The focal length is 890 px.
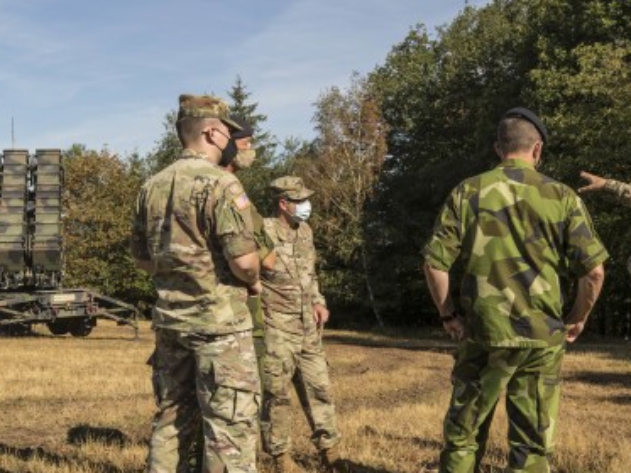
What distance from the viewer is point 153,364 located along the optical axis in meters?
4.94

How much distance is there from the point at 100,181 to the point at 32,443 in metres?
43.4

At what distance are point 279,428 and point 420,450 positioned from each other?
169 cm

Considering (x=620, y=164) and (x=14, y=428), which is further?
(x=620, y=164)

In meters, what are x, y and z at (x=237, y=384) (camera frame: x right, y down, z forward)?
(-0.40, 0.77, 4.58)

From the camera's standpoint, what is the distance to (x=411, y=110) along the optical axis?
41180mm

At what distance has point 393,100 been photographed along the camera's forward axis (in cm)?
4140

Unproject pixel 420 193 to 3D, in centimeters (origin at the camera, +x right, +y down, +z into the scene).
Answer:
(449, -184, 3826)

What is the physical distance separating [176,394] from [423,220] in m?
33.5

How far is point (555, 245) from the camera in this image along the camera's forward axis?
15.1 feet

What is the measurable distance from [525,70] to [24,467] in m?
29.1

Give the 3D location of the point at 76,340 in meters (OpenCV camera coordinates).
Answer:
(-6.03, 2.63, 22.40)

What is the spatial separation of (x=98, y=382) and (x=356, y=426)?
5.22 metres

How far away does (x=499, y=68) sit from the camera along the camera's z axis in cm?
3866

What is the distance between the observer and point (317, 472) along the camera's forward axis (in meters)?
6.90

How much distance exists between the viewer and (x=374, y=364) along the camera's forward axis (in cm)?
1791

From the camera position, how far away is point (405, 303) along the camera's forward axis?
3954 cm

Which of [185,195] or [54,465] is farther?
[54,465]

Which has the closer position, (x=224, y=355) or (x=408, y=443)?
(x=224, y=355)

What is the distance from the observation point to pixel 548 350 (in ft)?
14.8

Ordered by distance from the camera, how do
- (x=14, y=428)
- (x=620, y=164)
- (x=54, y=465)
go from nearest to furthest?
1. (x=54, y=465)
2. (x=14, y=428)
3. (x=620, y=164)

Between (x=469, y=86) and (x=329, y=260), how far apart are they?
9.88m

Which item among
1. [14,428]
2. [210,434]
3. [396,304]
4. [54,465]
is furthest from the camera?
[396,304]
